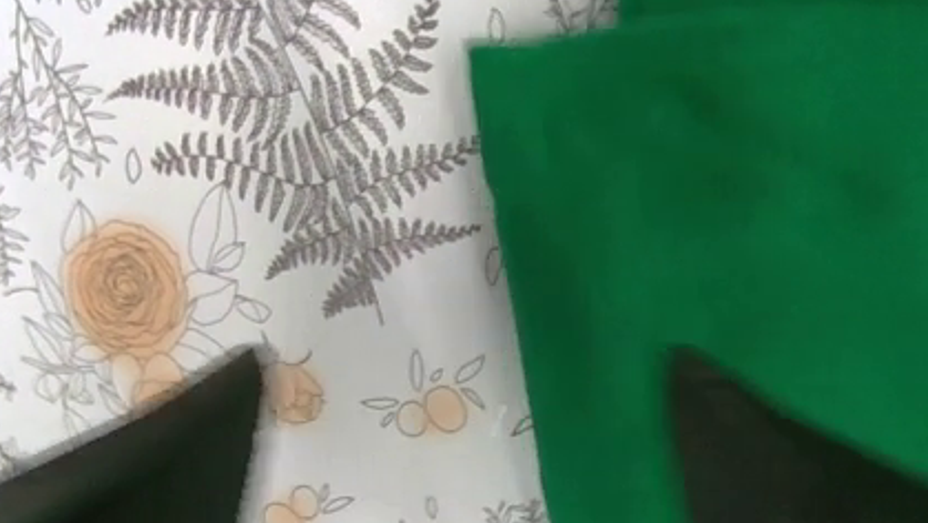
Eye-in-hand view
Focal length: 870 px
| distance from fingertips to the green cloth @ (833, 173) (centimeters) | 9.8 |
